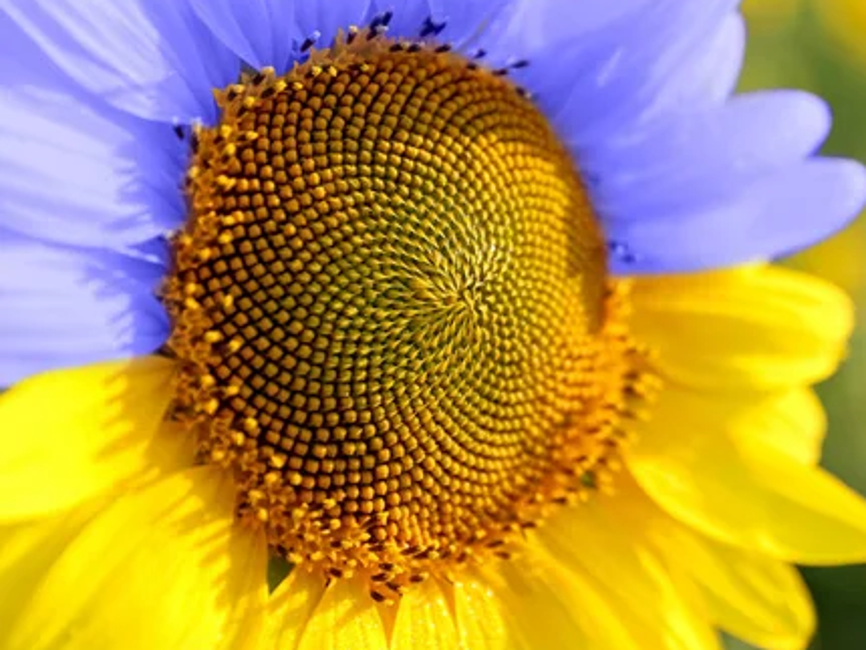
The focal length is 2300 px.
the flower disc at 395,310 width (real) - 11.9 cm.
the flower disc at 395,310 depth (from camera) - 50.5 cm.
